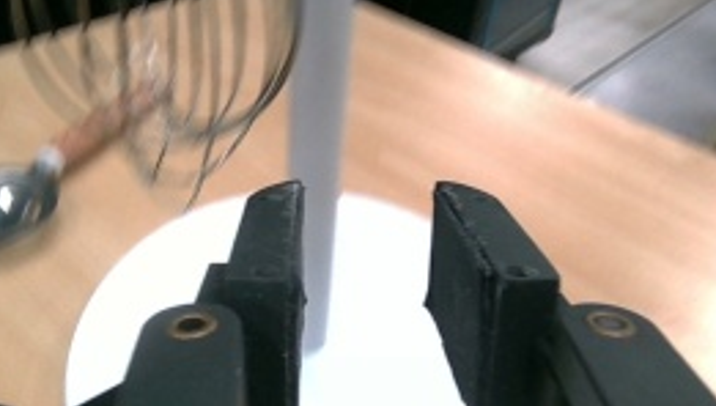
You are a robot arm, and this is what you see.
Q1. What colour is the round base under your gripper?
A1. The round base is white.

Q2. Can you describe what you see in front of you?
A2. I see my two dark gripper fingers around a grey pole that rises from a round white base on a wooden surface, with some wire loops and a utensil off to the left.

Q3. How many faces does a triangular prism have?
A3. A triangular prism has five faces.

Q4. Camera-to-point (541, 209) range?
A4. about 14.7 inches

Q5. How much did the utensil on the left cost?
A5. I can't tell its price from a photo.

